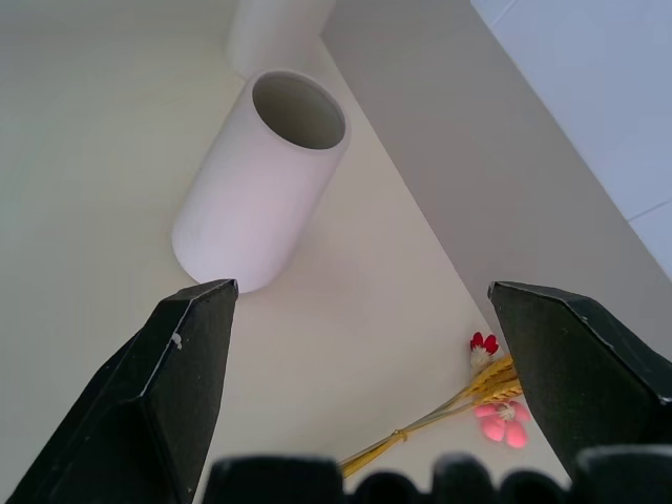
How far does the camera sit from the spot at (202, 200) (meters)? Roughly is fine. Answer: 0.24 m
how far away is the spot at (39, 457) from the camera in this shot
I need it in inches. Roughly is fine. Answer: 2 in
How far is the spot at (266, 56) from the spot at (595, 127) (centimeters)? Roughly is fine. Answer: 49 cm
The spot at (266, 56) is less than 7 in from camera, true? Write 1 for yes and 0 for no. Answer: 0
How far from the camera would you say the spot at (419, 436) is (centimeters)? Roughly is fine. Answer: 33 cm
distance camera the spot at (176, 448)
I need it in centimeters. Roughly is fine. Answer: 7 cm
